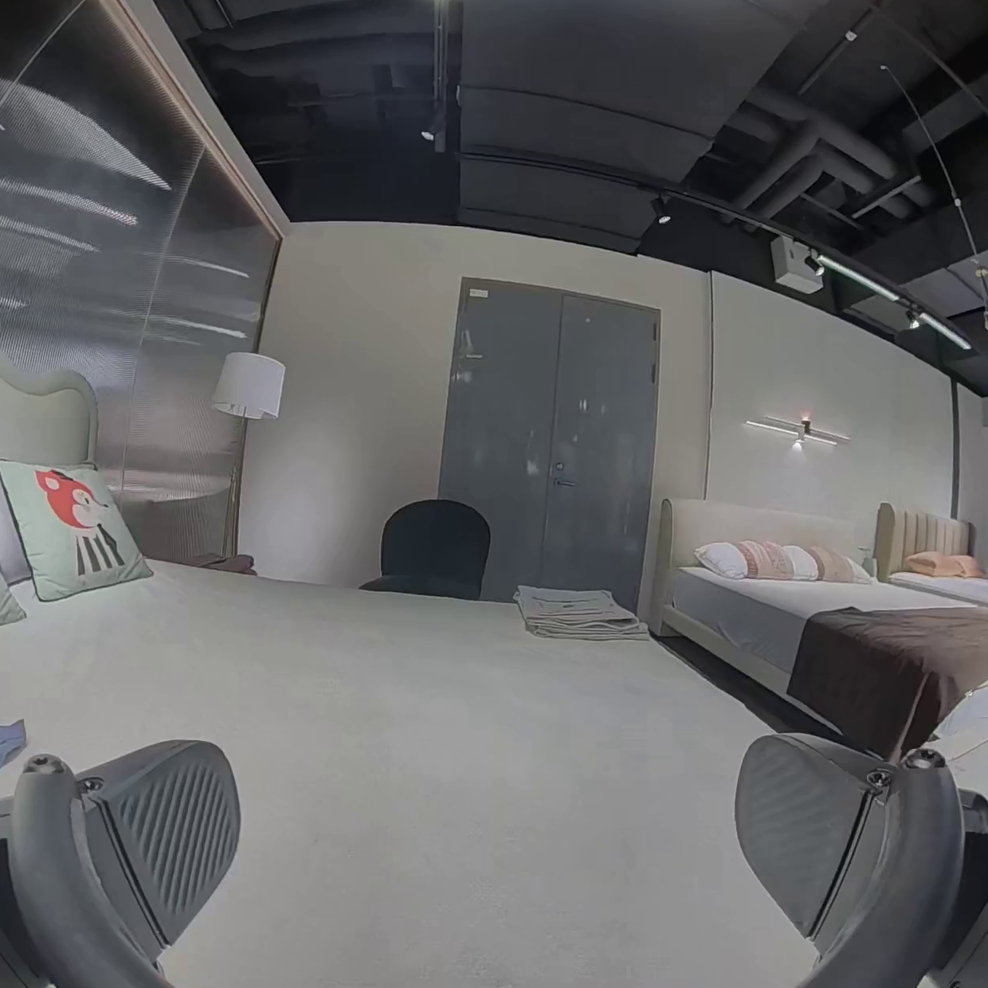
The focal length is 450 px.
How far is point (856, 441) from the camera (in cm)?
309.9
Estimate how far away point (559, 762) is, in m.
0.51
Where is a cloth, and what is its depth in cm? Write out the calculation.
Pixel: (554, 615)
Opposite edges: (520, 610), (636, 617)
Span in the image = sqrt((636 - 520)**2 + (617 - 610)**2) = 116 px
Real span ~ 29.9 cm
Distance from the camera = focal length * real span / span in the image = 450 * 29.9 / 116 = 116.0 cm
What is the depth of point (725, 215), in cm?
287.6
